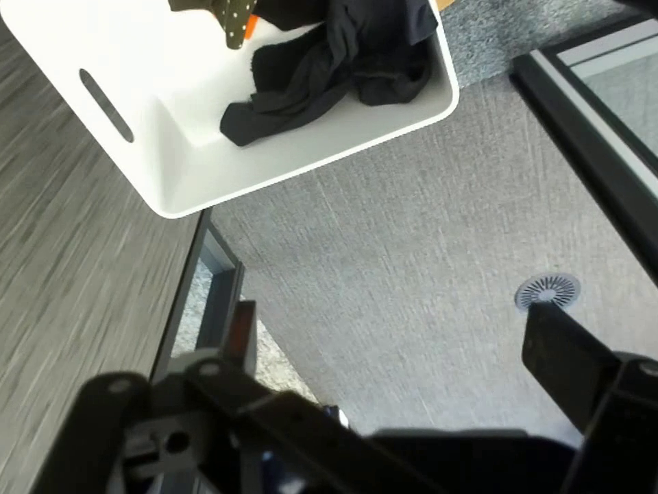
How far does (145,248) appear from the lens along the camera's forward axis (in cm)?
103.8

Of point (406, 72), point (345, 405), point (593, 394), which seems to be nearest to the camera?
point (593, 394)

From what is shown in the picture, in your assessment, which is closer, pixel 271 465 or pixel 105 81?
pixel 271 465

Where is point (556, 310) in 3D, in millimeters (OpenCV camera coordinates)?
(67, 19, 153)

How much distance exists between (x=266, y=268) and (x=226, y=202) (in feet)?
1.100

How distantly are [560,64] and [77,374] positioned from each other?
4.036ft

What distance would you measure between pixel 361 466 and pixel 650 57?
1.568 m

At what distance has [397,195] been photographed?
1617 millimetres

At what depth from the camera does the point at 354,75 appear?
598 mm

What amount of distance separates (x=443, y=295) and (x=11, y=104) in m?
1.542

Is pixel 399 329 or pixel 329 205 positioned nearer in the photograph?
pixel 329 205

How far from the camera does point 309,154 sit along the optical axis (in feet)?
1.917

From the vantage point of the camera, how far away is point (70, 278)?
0.795m

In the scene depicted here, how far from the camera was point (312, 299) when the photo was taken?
1974 mm

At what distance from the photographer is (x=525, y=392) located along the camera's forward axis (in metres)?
2.374

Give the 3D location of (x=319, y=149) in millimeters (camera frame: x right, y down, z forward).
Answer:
(-11, -114, 586)

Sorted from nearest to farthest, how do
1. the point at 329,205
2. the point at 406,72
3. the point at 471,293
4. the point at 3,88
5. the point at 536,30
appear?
the point at 406,72
the point at 3,88
the point at 536,30
the point at 329,205
the point at 471,293

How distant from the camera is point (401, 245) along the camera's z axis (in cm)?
175.7

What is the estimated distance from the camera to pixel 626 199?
867 mm

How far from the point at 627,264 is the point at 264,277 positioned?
130.1cm

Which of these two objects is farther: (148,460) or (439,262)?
(439,262)

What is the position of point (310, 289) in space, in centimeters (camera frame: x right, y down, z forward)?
(-7.4, 16.3, 193.6)

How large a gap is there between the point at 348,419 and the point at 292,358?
560 mm
